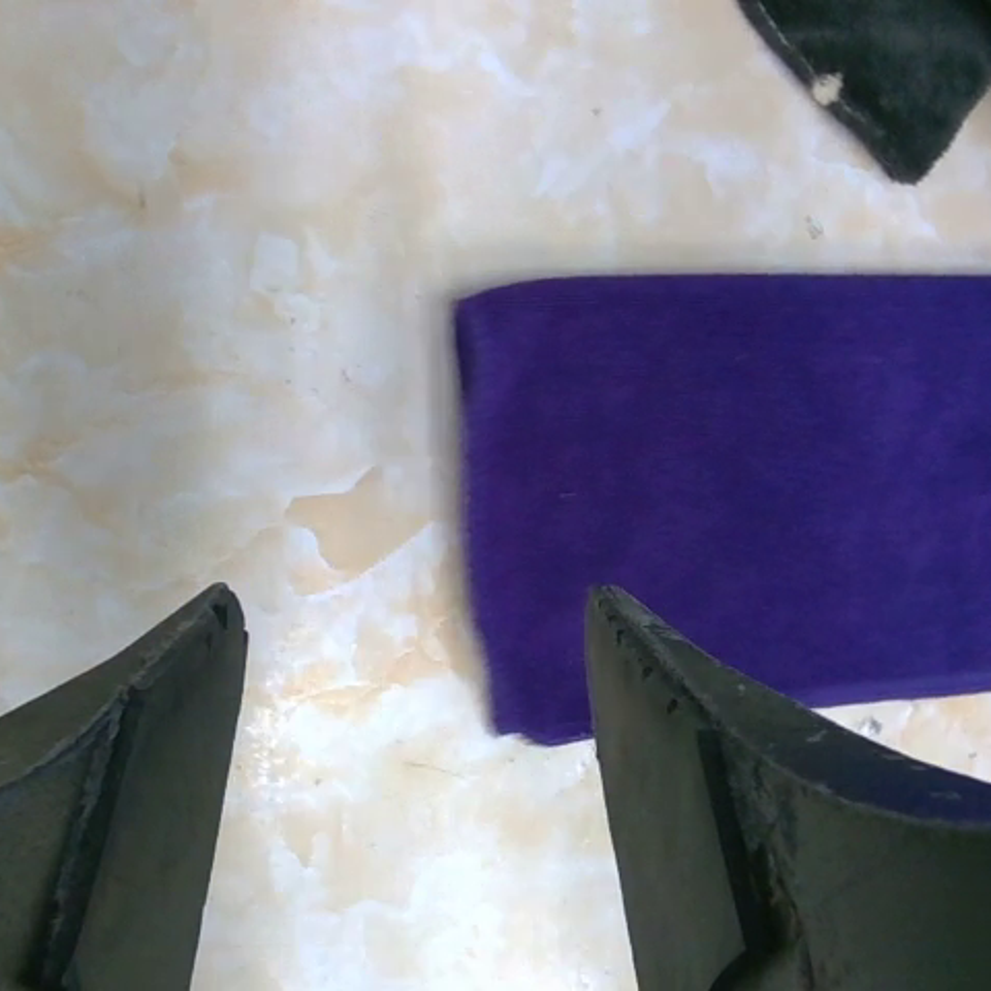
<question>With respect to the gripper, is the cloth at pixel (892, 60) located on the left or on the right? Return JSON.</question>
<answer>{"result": "right"}</answer>
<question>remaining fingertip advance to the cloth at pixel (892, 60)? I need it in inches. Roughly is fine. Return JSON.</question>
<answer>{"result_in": 8}</answer>
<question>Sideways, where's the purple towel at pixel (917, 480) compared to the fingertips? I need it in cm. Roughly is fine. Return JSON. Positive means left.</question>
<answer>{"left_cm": -17}</answer>
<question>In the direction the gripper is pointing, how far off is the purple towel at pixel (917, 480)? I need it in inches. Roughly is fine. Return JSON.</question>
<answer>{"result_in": 5}</answer>
